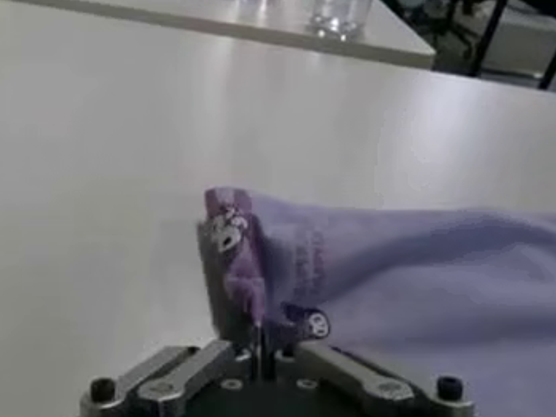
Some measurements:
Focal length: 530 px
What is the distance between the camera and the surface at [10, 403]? 176 millimetres
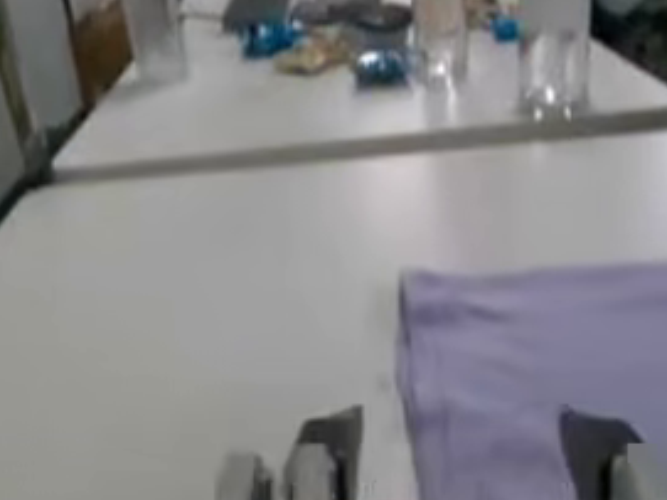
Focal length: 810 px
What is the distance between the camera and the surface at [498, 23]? 1024 millimetres
